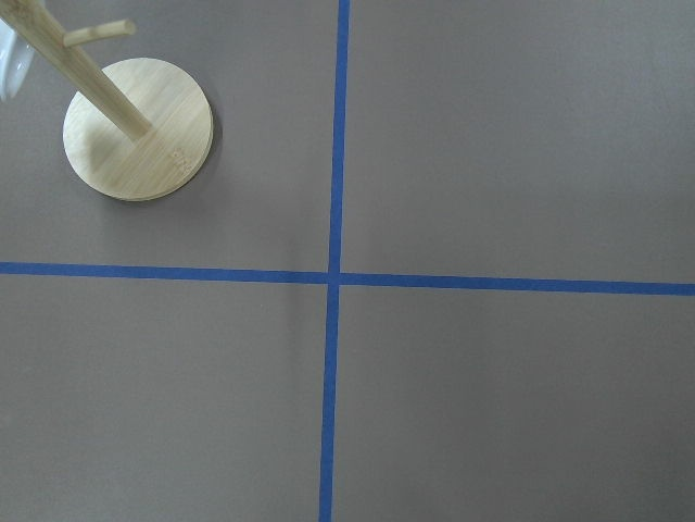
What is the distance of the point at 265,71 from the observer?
0.45 m

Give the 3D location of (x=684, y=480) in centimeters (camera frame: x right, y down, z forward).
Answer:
(26.8, 17.2, 39.9)

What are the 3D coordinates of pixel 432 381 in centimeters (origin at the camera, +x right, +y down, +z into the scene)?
(6.9, 9.5, 41.1)

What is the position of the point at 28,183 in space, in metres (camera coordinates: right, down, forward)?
(-0.277, -0.070, 0.437)

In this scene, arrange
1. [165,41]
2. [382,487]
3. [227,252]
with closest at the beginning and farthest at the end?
[382,487] < [227,252] < [165,41]

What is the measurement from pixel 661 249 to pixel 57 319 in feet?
1.68

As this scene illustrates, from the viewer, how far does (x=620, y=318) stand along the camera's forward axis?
41.8 cm

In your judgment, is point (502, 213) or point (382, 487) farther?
point (502, 213)

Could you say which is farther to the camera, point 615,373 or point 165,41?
point 165,41

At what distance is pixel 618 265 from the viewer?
424 mm

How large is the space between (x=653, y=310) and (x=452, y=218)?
182mm

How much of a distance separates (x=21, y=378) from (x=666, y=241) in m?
0.55

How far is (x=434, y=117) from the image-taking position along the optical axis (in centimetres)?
44.4

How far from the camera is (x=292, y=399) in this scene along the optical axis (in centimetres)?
41.0

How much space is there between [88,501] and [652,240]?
1.668 ft

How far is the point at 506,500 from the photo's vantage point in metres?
0.40

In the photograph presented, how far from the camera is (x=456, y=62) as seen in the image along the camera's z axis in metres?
0.45

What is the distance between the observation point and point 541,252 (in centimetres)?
42.6

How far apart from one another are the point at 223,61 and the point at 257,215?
0.15 m

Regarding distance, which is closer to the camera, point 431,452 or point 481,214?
point 431,452

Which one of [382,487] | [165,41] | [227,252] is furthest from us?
[165,41]

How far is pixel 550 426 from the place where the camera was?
0.41 m

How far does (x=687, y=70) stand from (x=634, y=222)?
15.2 cm
